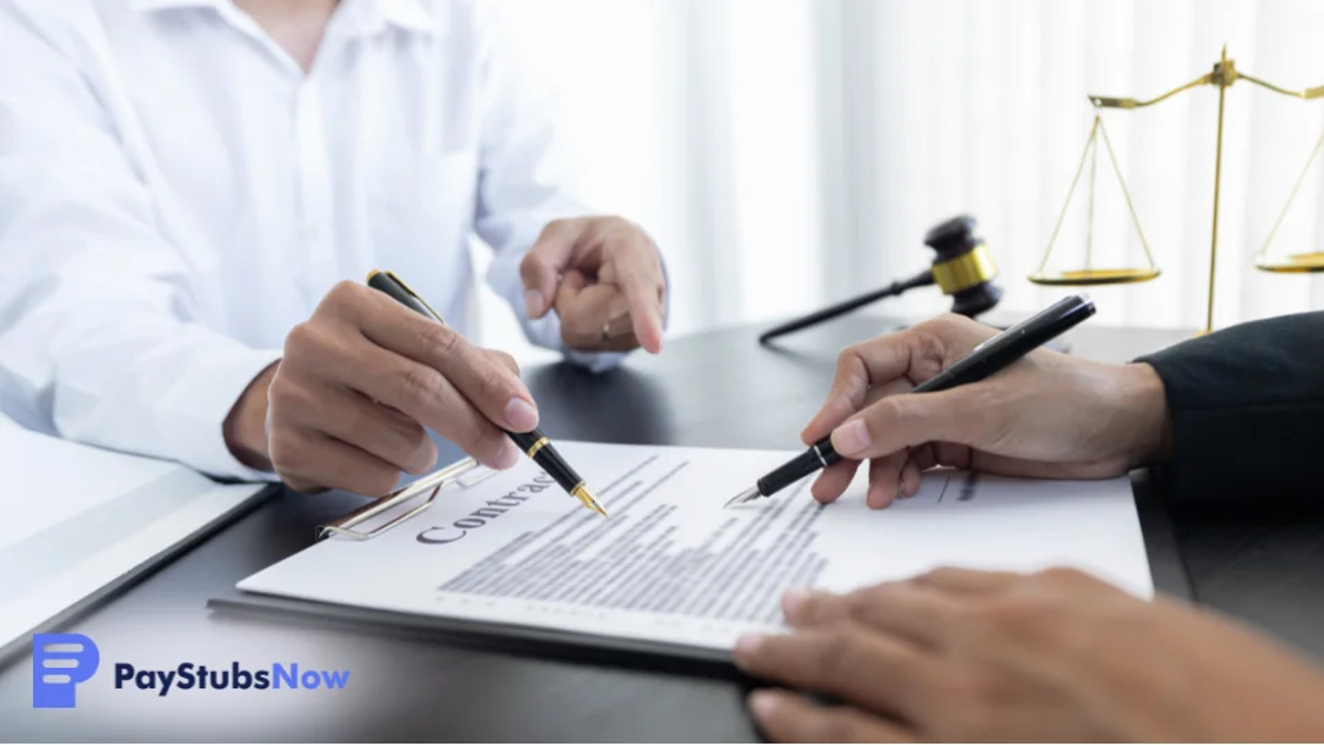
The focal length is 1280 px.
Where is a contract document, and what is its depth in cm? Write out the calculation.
Position in the image: (701, 545)
Opposite edges: (239, 587), (1135, 524)
Apparent size = √((1135 − 239)² + (587 − 524)²) = 898 px
Actual size ≈ 27.3 cm
Distance = focal length × actual size ÷ apparent size = 1280 × 27.3 ÷ 898 = 38.9 cm
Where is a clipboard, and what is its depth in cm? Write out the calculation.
Position in the image: (614, 647)
Opposite edges: (207, 606), (1179, 564)
Apparent size = √((1179 − 207)² + (606 − 564)²) = 973 px
Actual size ≈ 26.7 cm
Distance = focal length × actual size ÷ apparent size = 1280 × 26.7 ÷ 973 = 35.1 cm
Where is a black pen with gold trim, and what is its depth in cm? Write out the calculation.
Position in the image: (523, 440)
Opposite edges: (377, 269), (603, 515)
Apparent size = √((603 − 377)² + (515 − 269)²) = 334 px
Actual size ≈ 11.5 cm
Distance = focal length × actual size ÷ apparent size = 1280 × 11.5 ÷ 334 = 44.1 cm
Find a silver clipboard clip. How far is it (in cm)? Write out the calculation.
Position in the image: (403, 498)
Opposite edges: (319, 538), (494, 471)
Apparent size = √((494 − 319)² + (538 − 471)²) = 187 px
Actual size ≈ 6.7 cm
Distance = focal length × actual size ÷ apparent size = 1280 × 6.7 ÷ 187 = 45.9 cm
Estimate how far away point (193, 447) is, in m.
0.524
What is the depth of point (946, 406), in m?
0.415
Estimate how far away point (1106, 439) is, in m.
0.429
